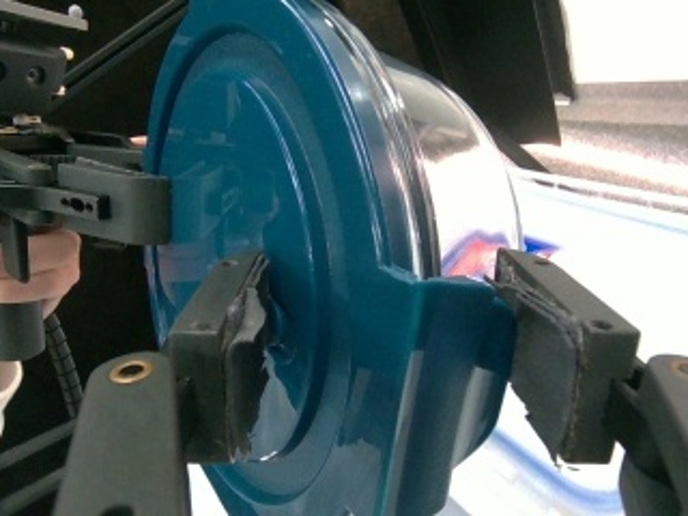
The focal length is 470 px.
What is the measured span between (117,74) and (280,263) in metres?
1.057

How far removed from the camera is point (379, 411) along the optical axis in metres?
0.076

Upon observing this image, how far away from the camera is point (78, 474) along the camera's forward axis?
0.047 metres

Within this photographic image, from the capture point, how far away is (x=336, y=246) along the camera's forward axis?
0.083 m

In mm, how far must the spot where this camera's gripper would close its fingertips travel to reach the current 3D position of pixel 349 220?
36

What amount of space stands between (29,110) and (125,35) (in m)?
0.863

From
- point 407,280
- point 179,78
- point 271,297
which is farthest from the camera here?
point 179,78

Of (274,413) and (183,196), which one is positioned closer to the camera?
(274,413)

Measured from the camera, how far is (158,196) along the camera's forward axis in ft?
0.577

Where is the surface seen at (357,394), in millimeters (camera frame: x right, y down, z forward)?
(2, 23, 80)

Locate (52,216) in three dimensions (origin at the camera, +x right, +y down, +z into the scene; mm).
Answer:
(-112, -16, 177)

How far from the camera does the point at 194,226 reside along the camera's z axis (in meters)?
0.164

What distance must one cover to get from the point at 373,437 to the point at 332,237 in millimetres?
35

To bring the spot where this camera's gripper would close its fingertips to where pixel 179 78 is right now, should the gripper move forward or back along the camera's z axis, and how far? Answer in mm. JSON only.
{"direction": "forward", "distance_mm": 44}

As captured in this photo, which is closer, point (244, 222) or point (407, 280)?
point (407, 280)

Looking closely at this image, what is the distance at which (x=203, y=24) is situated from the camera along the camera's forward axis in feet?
0.411

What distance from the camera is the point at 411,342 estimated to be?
69 mm

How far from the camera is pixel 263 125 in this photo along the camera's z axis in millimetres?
99

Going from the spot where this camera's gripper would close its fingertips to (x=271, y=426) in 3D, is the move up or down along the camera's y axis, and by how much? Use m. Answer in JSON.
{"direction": "down", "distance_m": 0.032}

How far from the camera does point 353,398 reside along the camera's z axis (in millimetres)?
81

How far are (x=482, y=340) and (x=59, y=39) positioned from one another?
251 millimetres

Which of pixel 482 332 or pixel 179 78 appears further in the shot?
pixel 179 78

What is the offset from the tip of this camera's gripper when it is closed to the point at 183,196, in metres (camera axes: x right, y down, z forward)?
(-0.066, -0.031, 0.057)

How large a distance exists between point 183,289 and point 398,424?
129 millimetres

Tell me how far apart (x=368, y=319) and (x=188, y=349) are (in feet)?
0.094

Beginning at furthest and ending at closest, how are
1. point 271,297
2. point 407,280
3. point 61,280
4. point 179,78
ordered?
point 61,280 > point 179,78 > point 271,297 > point 407,280

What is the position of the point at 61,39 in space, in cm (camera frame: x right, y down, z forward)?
(-13.8, -10.7, 22.5)
